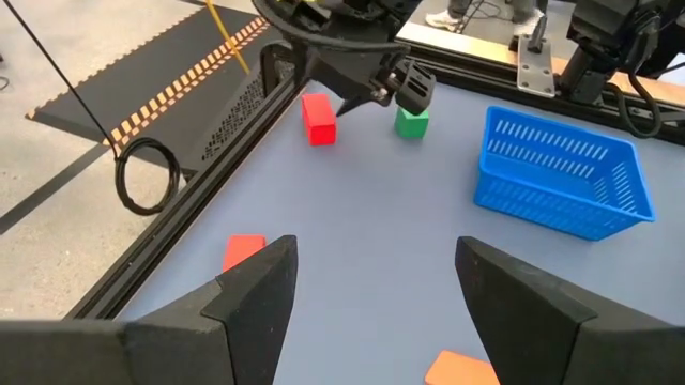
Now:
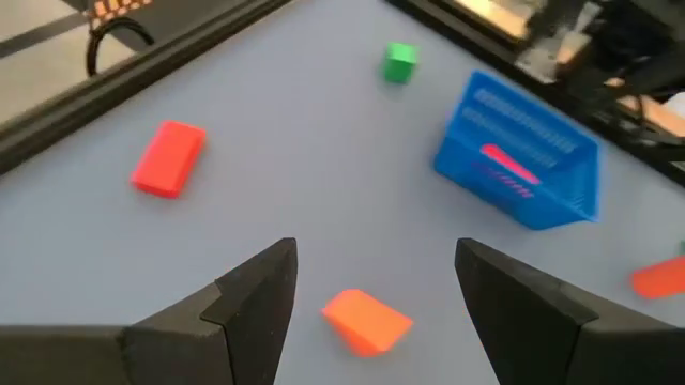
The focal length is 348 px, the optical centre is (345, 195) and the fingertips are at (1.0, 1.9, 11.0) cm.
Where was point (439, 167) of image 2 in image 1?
[480, 201]
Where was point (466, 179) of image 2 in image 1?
[507, 207]
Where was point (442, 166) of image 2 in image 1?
[483, 200]
